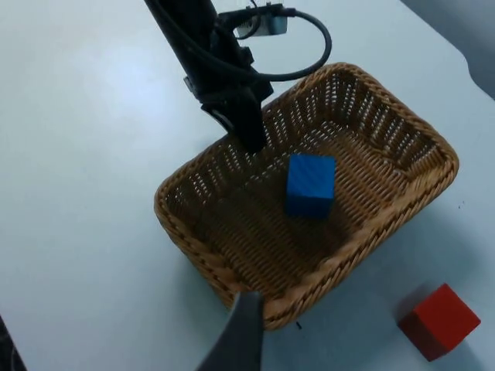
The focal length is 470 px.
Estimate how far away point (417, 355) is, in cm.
49.2
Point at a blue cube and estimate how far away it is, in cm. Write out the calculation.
Location: (311, 184)
Opposite edges: (307, 216), (313, 155)
Size in pixels = sqrt((313 - 307)^2 + (216 - 155)^2) = 61 px
Real size ≈ 7.1 cm
Distance from the camera = focal length * real size / size in pixels = 470 * 7.1 / 61 = 54.7 cm
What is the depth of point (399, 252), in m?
0.54
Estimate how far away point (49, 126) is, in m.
0.60
